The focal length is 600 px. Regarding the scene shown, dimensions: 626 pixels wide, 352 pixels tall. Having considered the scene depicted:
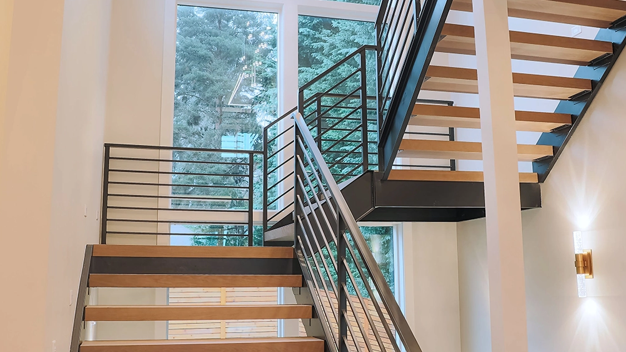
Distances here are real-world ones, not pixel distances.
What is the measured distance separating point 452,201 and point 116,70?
3476 millimetres

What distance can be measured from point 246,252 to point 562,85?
8.43 ft

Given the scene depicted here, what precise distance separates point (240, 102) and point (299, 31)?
108 centimetres

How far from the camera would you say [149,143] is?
19.2 feet

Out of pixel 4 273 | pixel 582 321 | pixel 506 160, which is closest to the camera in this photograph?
pixel 4 273

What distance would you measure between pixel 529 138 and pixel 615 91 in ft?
3.64

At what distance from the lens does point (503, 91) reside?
9.74 ft

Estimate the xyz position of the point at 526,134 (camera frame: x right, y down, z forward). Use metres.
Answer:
(1.88, -0.37, 5.17)

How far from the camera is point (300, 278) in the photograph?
414 centimetres

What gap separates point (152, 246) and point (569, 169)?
318 cm

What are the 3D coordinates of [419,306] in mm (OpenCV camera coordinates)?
(1124, 1370, 6267)

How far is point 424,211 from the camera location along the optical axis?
571 centimetres

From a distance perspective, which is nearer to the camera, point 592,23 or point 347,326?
point 347,326

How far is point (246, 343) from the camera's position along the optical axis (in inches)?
135

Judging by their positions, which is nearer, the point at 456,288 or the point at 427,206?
the point at 427,206

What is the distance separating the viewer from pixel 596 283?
4284 millimetres

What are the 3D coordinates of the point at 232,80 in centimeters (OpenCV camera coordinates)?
(-85, -101, 630)

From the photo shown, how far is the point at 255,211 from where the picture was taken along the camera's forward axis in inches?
243

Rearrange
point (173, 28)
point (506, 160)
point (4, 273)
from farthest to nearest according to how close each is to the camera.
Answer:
1. point (173, 28)
2. point (506, 160)
3. point (4, 273)

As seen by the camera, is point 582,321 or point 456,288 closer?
point 582,321

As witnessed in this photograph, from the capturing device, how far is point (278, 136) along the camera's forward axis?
5.54 metres

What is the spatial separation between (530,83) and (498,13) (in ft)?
3.99

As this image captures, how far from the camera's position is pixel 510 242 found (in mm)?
2868
